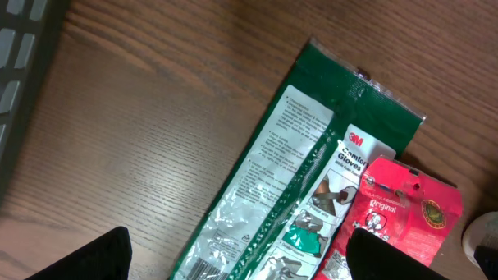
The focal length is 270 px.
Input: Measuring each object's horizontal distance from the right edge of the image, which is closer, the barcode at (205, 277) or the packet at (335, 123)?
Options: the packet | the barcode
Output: the packet
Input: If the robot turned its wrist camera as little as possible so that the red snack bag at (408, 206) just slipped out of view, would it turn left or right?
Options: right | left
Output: left
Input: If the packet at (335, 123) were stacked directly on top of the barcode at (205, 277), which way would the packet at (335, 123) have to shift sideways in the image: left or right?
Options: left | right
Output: left
